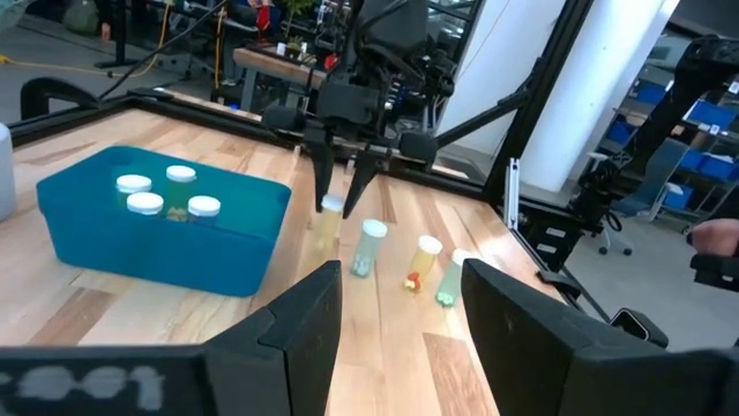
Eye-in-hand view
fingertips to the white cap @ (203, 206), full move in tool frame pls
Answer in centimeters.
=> 16 to the left / 5 down / 22 forward
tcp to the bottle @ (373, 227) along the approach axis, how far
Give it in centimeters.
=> 28
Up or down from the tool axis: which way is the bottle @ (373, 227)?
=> down
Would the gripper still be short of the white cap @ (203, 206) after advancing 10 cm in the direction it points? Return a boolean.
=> true
